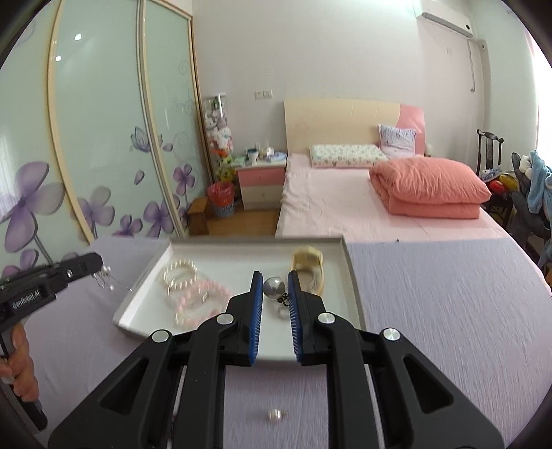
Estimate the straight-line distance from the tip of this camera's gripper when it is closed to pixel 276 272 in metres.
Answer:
0.203

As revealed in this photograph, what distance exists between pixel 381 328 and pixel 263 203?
1883mm

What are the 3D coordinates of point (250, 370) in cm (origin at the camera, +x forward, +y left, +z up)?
(19.6, 2.8, -16.3)

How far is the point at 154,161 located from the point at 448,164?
78.17 inches

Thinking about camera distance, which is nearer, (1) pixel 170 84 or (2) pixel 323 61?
(1) pixel 170 84

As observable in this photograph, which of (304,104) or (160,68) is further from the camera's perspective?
(304,104)

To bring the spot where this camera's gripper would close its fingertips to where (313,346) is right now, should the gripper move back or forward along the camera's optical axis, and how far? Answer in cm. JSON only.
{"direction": "back", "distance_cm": 6.7}

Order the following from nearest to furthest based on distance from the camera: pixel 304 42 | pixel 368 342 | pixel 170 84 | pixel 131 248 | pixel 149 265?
pixel 368 342 → pixel 149 265 → pixel 131 248 → pixel 170 84 → pixel 304 42

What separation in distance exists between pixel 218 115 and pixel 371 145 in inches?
58.83

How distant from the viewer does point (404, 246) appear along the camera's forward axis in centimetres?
35.0

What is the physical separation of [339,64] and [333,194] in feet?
4.707

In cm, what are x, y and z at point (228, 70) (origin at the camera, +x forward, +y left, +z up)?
(171.4, 48.3, 155.8)

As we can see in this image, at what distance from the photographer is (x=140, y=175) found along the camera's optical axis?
1.225 meters

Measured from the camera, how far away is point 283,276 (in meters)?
0.320

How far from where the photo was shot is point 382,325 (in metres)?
0.224

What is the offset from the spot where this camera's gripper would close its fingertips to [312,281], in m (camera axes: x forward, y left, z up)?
(0.146, -0.048, -0.040)

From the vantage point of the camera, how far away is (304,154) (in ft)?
6.469

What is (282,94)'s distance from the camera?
1.810 meters

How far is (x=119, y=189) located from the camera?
1.037 m

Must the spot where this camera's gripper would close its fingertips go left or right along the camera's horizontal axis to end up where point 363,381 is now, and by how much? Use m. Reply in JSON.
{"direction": "right", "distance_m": 0.023}

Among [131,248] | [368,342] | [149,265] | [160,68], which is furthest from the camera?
[160,68]

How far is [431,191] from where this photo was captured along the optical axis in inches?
33.66

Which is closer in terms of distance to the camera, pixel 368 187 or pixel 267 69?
pixel 368 187

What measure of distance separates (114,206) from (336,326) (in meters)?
1.362

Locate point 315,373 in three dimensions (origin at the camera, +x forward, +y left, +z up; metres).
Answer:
(0.187, -0.043, -0.162)

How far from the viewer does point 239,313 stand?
0.078 meters

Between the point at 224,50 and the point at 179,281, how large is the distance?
229.4 cm
